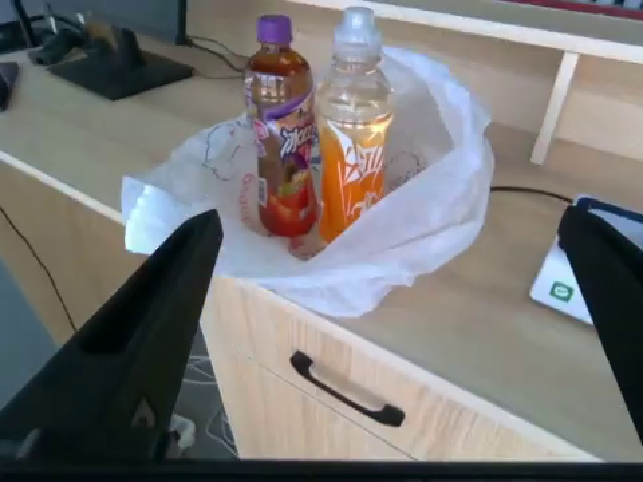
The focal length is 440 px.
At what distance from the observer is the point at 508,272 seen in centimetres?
41.7

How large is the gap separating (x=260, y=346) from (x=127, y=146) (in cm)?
35.1

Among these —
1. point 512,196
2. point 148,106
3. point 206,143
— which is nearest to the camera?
point 206,143

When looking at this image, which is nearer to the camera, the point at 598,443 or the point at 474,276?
the point at 598,443

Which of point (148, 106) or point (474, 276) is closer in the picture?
point (474, 276)

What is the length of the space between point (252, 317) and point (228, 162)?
15.6cm

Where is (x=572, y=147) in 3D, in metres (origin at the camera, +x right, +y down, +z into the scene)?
(0.360, -0.134, 0.595)

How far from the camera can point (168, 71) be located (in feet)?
2.717

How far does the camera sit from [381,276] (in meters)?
0.322

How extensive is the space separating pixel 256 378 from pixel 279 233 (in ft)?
0.654

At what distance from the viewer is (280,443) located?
636 millimetres

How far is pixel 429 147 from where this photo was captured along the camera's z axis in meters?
0.524

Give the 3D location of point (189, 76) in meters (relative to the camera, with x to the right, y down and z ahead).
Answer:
(-0.240, -0.302, 0.826)

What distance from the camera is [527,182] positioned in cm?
53.7

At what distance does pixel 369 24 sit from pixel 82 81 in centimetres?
69.3

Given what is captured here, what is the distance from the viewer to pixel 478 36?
2.031ft

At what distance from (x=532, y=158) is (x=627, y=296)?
547 mm

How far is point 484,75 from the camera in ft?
2.135

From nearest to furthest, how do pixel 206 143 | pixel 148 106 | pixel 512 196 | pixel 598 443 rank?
pixel 598 443, pixel 206 143, pixel 512 196, pixel 148 106

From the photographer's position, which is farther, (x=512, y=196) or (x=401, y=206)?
(x=512, y=196)

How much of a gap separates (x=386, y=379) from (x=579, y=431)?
0.486 ft

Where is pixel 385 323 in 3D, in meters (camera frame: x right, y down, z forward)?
(0.055, 0.071, 0.375)

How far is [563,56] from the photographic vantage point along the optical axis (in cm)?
53.1
